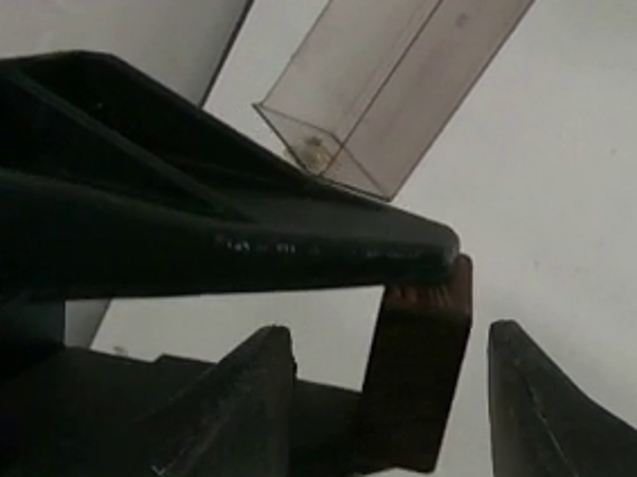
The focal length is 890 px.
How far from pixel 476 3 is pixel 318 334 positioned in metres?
0.219

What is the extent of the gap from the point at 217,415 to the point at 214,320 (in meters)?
0.531

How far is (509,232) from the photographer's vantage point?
463mm

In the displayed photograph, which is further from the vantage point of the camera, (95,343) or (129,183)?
(95,343)

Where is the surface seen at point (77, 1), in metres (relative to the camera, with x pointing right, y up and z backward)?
(-0.181, 0.181, -0.697)

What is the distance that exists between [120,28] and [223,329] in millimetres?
268

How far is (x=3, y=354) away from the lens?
0.174 m

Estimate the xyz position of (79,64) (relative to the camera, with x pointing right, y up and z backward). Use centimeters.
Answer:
(-4.4, 3.3, -17.2)

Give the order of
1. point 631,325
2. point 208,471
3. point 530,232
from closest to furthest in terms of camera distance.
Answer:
point 208,471, point 631,325, point 530,232

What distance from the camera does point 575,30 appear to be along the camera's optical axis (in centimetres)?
45.8

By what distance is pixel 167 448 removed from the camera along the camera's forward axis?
0.307ft

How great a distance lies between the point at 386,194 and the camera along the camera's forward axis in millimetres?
527

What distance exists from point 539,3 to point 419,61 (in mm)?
76

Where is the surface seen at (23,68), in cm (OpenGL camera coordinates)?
(-5.1, 3.0, -16.0)

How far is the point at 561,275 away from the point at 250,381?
0.344 m

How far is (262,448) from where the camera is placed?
0.118 meters

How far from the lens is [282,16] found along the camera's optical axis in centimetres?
64.3

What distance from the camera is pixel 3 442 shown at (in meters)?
0.146

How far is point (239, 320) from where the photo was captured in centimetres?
61.2

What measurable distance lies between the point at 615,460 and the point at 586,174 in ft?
1.216

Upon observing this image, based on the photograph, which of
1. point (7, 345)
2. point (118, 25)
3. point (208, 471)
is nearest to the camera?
point (208, 471)

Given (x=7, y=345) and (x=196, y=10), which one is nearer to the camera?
(x=7, y=345)
